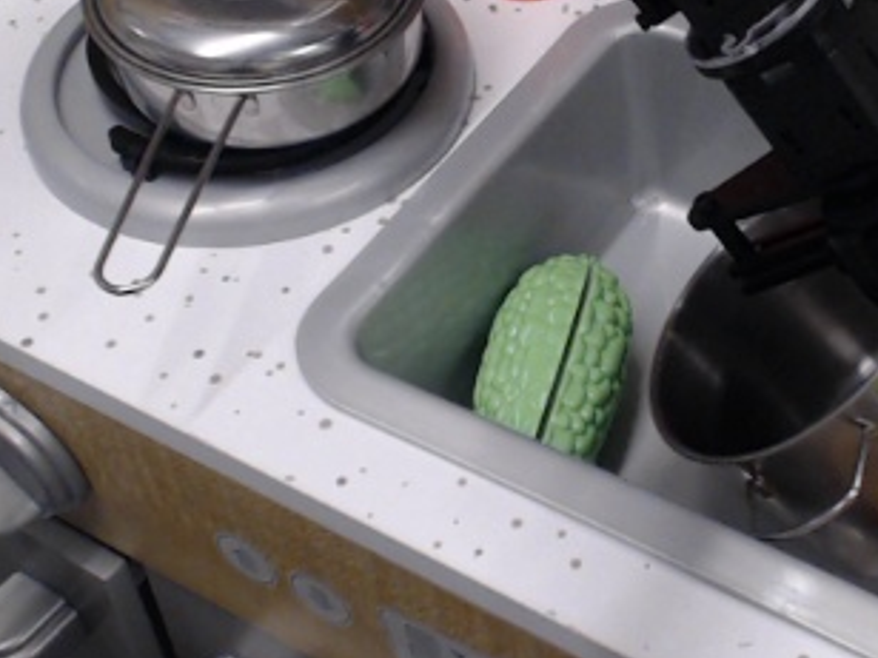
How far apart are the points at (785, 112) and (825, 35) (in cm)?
2.3
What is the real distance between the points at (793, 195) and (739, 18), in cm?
5.3
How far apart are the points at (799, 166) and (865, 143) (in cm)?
1.8
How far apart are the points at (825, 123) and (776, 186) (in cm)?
3.0
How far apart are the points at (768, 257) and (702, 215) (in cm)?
2.1
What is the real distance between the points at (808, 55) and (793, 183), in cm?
4.3
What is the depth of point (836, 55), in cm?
39.2
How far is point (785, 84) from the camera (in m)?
0.398
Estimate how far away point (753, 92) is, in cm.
40.1
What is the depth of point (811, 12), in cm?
38.3
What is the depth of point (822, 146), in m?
0.408
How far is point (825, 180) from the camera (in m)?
0.414
